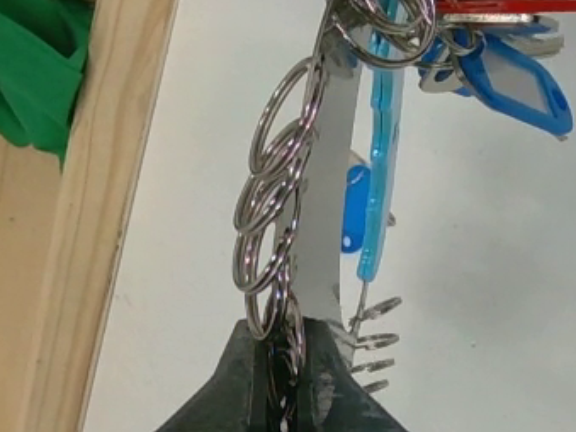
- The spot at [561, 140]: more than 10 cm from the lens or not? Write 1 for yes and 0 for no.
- 1
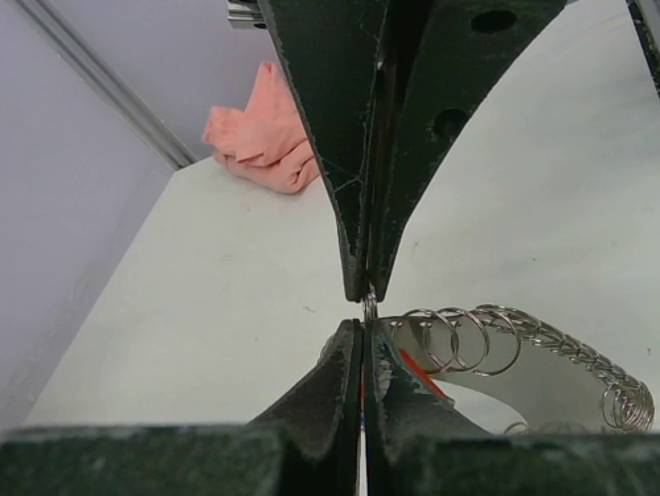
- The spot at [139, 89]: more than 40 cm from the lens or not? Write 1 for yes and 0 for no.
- 1
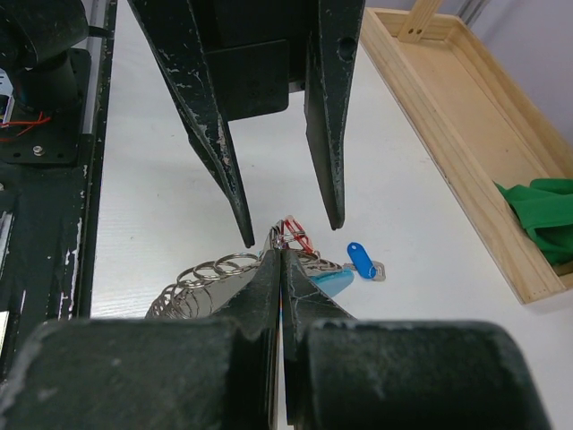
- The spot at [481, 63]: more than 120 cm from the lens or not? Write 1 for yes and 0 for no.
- 0
